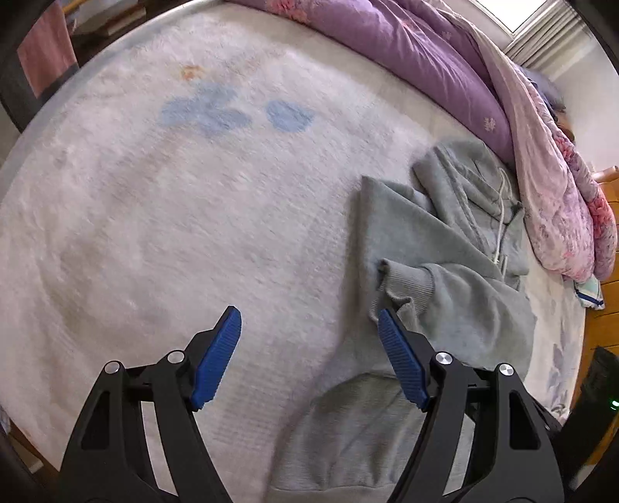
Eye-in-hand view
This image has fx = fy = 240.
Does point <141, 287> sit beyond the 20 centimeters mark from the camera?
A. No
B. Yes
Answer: A. No
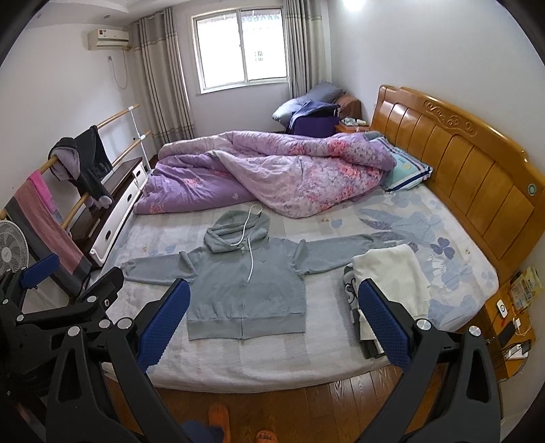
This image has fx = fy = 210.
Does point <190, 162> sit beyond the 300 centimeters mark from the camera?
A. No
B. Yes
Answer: A. No
